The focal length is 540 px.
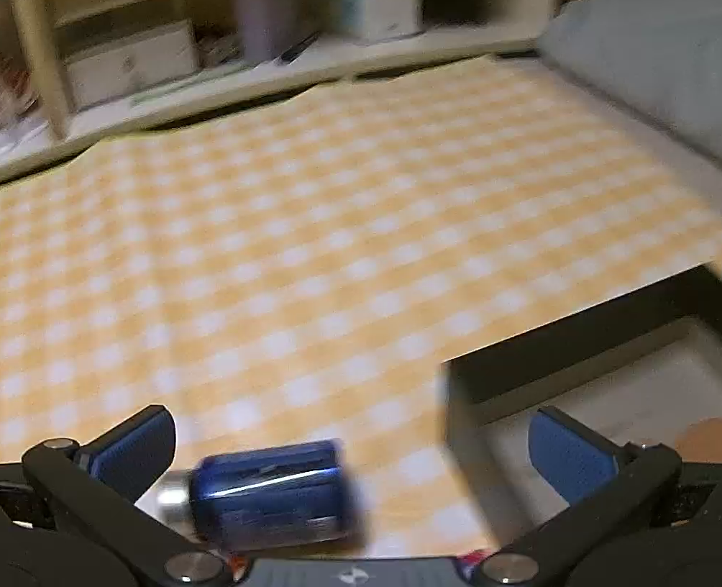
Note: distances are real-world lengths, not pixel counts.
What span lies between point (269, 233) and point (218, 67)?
14.00 inches

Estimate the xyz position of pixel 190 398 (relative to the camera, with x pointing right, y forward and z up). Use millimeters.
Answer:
(-107, 321, -66)

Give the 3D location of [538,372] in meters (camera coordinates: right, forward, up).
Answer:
(0.098, 0.283, -0.043)

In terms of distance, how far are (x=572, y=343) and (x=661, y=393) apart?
8.4cm

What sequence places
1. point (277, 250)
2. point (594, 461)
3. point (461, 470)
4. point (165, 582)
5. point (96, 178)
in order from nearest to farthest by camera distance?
point (165, 582) → point (594, 461) → point (461, 470) → point (277, 250) → point (96, 178)

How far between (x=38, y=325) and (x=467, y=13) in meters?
0.76

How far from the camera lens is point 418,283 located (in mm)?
385

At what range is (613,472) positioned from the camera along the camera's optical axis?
0.09m

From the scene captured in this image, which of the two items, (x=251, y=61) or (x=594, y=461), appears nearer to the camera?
(x=594, y=461)

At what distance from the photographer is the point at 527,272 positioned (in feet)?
1.27

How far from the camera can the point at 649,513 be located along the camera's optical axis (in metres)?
0.08

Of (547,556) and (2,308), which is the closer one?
(547,556)

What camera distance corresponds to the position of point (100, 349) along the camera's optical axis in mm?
346

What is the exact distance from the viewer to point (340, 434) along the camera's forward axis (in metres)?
0.30

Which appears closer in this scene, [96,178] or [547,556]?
[547,556]

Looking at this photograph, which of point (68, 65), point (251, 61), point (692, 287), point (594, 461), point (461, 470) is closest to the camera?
point (594, 461)

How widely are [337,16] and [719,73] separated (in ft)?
1.73

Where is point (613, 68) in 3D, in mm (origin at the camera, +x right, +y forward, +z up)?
(315, 574, 278)

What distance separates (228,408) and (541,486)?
0.19 m

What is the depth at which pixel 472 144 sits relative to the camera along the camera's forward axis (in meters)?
0.52

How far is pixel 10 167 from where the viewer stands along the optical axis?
51.5 cm

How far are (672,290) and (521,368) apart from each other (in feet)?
0.37

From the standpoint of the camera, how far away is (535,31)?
71.6 cm
